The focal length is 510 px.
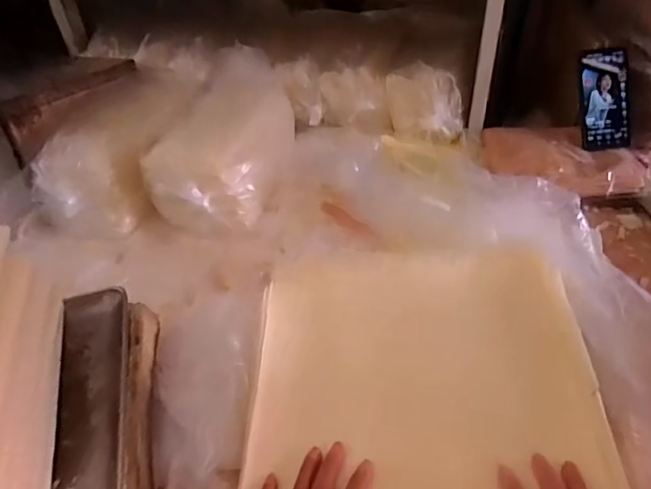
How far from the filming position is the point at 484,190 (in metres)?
0.70

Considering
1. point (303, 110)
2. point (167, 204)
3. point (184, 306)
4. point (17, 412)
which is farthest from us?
point (303, 110)

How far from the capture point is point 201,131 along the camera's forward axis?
665mm

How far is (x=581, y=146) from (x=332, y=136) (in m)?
0.41

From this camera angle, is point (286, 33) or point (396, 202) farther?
point (286, 33)

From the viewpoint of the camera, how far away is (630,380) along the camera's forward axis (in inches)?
19.73

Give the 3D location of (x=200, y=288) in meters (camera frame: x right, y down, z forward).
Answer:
(-0.151, 0.050, 0.652)

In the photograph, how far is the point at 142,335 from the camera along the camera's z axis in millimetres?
537

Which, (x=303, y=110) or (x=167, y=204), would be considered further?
(x=303, y=110)

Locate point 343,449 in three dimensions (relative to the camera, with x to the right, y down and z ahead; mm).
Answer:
(20, 191, 503)

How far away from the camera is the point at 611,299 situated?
0.56m

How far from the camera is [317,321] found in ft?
1.95

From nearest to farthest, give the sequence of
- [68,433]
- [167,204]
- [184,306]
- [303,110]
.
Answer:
1. [68,433]
2. [184,306]
3. [167,204]
4. [303,110]

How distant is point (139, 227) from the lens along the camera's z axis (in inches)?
29.32

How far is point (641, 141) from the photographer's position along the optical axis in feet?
2.44

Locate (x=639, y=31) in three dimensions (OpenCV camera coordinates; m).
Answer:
(0.479, -0.324, 0.700)

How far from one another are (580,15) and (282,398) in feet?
2.66

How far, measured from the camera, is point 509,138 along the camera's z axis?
0.81 m

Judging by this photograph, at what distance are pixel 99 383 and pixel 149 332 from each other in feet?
0.29

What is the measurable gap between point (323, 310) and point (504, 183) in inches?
12.74

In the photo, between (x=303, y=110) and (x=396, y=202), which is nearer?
(x=396, y=202)

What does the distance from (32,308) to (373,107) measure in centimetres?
58.0

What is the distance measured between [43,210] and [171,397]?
0.37 m
